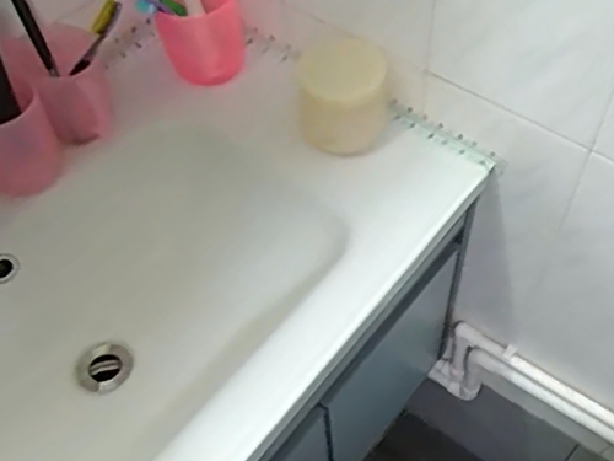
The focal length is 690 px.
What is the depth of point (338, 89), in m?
0.712
